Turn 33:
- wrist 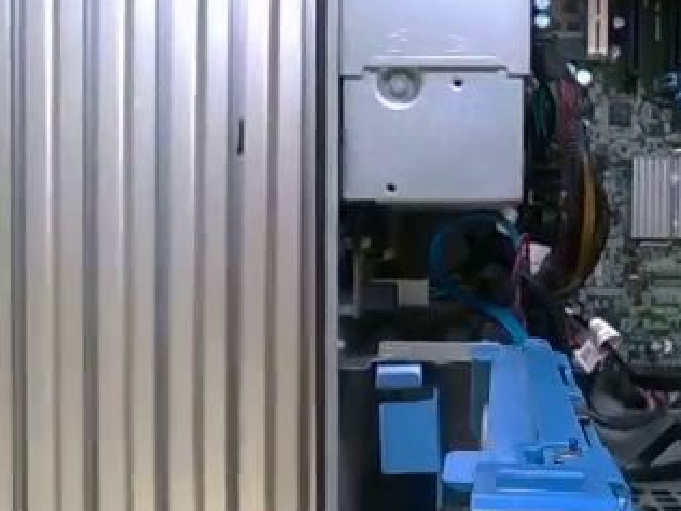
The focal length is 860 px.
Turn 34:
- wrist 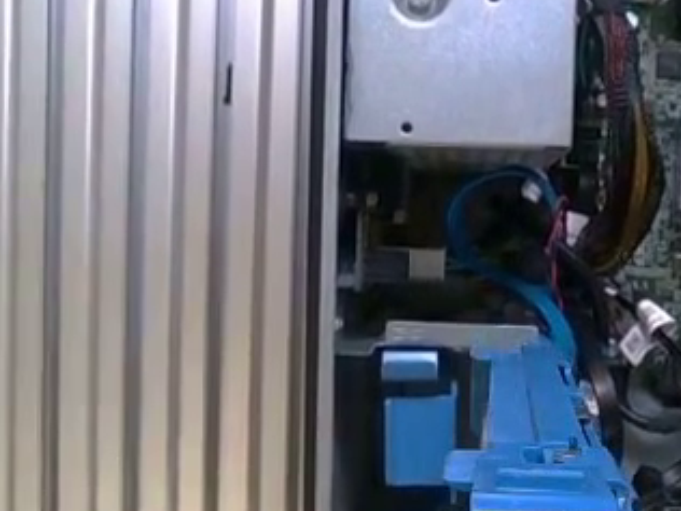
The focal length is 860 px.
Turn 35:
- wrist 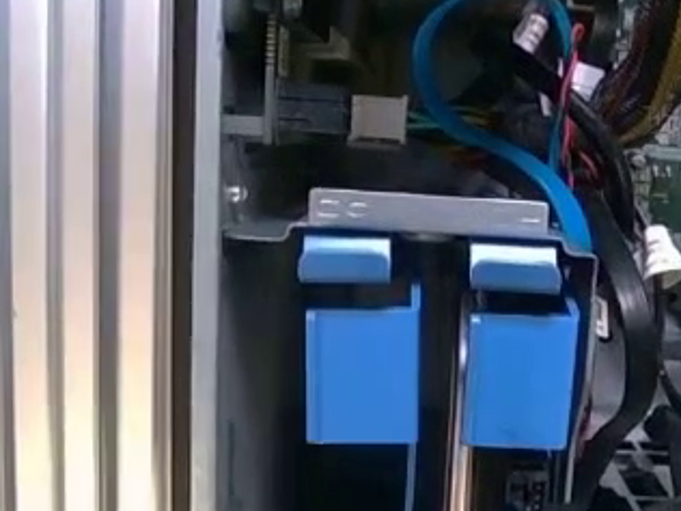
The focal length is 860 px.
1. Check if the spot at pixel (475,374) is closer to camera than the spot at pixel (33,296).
yes
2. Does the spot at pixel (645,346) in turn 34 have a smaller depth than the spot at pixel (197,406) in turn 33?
yes
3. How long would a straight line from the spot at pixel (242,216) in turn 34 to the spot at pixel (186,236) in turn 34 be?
2.8 cm
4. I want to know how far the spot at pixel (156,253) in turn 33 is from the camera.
47.9 cm
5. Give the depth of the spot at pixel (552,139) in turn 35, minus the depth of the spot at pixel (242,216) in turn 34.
-20.6 cm
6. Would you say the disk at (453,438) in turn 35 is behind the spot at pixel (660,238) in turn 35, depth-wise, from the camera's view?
no
